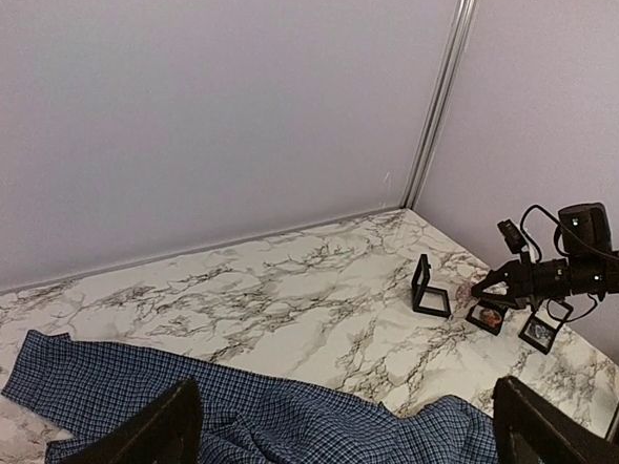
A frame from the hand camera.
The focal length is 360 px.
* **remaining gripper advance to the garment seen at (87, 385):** 14 cm.
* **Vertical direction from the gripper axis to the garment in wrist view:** Down.
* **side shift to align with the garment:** Left 31 cm.
